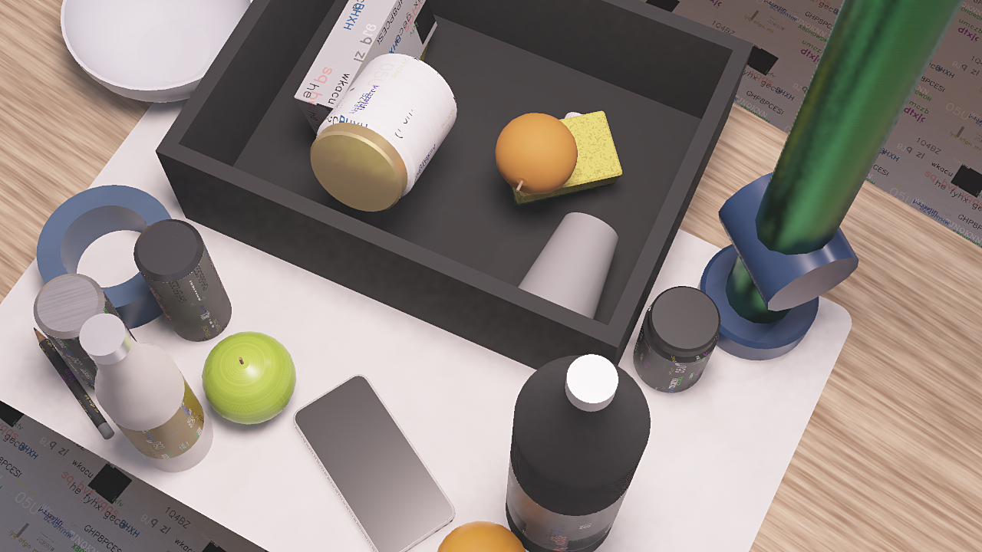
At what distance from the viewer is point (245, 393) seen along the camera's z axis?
100.6cm

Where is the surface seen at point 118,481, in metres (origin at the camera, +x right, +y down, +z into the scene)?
(-0.532, 0.294, 1.838)

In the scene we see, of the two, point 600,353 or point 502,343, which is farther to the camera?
point 502,343

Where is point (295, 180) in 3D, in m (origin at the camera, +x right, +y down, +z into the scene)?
(-0.175, -0.085, 1.151)

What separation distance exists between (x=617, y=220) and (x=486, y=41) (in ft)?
0.728

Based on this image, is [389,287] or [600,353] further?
[389,287]

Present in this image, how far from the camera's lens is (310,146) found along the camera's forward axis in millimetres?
1165

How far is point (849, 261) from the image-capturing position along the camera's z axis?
3.130ft

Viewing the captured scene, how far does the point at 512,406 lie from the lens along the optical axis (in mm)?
1070

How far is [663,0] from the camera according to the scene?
218.9 cm

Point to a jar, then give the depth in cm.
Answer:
(383, 133), 98.5 cm

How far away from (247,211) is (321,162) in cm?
8.9

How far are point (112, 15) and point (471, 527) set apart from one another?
59.5 centimetres

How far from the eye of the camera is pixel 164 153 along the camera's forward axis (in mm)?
1027

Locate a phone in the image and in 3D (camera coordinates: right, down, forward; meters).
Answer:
(374, 466), at (-0.095, 0.154, 1.039)

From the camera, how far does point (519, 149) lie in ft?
3.390

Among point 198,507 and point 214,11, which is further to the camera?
point 214,11

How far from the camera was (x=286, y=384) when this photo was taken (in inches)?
40.30

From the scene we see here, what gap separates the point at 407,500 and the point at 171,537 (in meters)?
0.887
